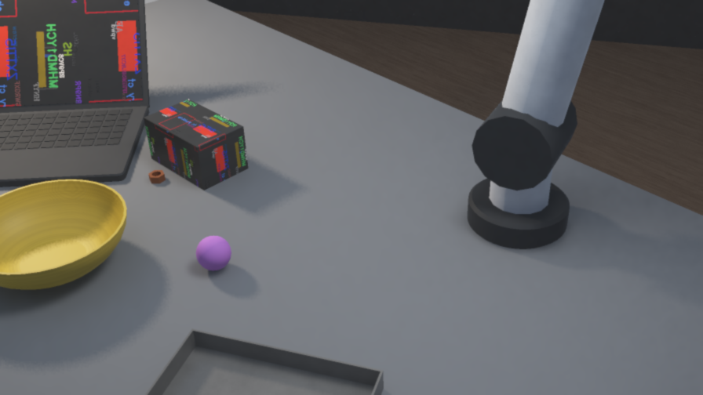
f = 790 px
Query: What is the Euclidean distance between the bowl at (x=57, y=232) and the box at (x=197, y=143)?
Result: about 8.0 inches
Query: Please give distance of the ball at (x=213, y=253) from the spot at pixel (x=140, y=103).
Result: about 17.8 inches
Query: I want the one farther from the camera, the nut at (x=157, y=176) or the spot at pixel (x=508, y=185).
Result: the nut at (x=157, y=176)
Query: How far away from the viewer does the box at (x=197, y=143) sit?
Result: about 40.0 inches
